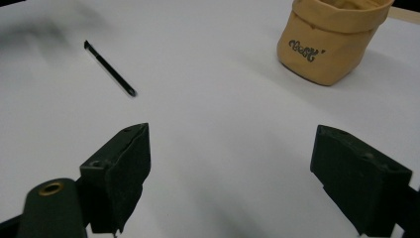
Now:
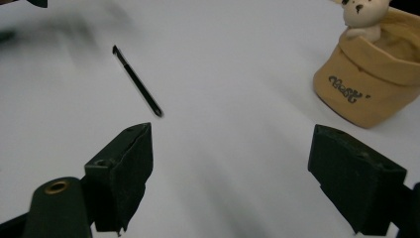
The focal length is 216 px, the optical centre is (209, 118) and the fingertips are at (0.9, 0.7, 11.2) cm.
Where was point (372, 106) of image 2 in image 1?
[328, 60]
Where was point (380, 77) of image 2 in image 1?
[330, 29]
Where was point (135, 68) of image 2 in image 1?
[107, 58]
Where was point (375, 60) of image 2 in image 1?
[323, 14]
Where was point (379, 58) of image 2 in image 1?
[325, 11]
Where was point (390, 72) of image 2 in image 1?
[337, 22]
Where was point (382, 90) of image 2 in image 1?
[333, 42]
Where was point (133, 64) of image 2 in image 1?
[104, 55]
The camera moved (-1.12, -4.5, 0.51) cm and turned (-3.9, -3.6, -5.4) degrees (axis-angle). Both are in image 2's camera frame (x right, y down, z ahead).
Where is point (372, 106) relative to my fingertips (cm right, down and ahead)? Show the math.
Match in image 1: (328, 60)
Lens distortion: small
Corrected for the turn = (328, 60) rotated by (3.9, 3.6, 5.4) degrees = (355, 54)
Disparity in y = 54 − 106 = -52 px
Pixels from centre = 54 − 118 = -64 px
Depth = (focal length × move down − pixels from centre × move ahead) ÷ disparity = (216 × (-4.5) − (-64) × 0.51) ÷ (-52) = (-972 − (-32.64)) ÷ (-52) = -939.36 ÷ (-52) = 18.1 cm
Right of the camera = (x − centre x) × depth ÷ focal length = (372 − 209) × 18.1 ÷ 216 = 13.7 cm
Down from the camera = (y − centre y) × depth ÷ focal length = (106 − 118) × 18.1 ÷ 216 = -1.0 cm
From the fingertips = (right, down, depth) − fingertips = (13.7, -1.0, 18.1) − (0.9, 0.7, 11.2) = (12.8, -1.7, 6.9) cm
Between the fingers? no
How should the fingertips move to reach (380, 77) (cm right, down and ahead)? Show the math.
Match in image 1: (330, 29)
Lens distortion: small
Corrected for the turn = (330, 29) rotated by (3.9, 3.6, 5.4) degrees = (362, 21)
Disparity in y = 21 − 77 = -56 px
Pixels from centre = 21 − 118 = -97 px
Depth = (focal length × move down − pixels from centre × move ahead) ÷ disparity = (216 × (-4.5) − (-97) × 0.51) ÷ (-56) = (-972 − (-49.47)) ÷ (-56) = -922.53 ÷ (-56) = 16.5 cm
Right of the camera ≈ 13.2 cm
Down from the camera ≈ -3.2 cm
From the fingertips = (right, down, depth) − fingertips = (13.2, -3.2, 16.5) − (0.9, 0.7, 11.2) = (12.3, -3.9, 5.3) cm
Between the fingers? no
